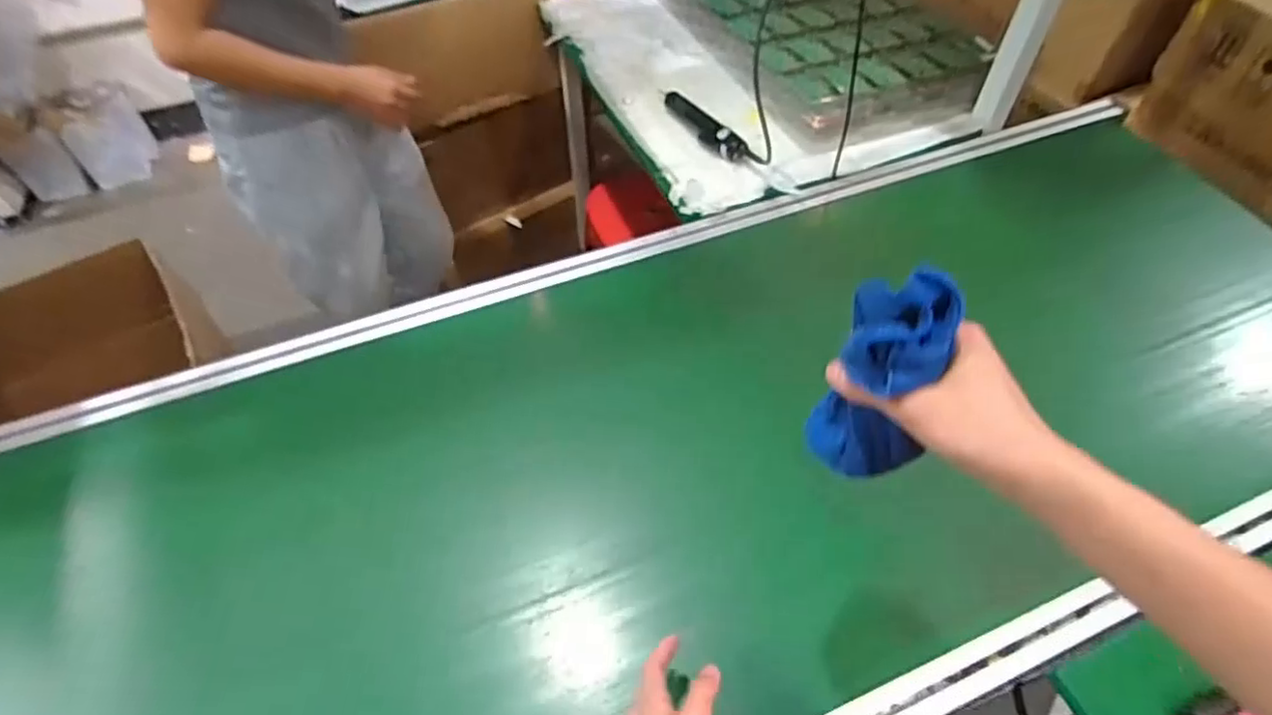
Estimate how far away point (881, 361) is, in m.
0.365
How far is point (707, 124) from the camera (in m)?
1.081
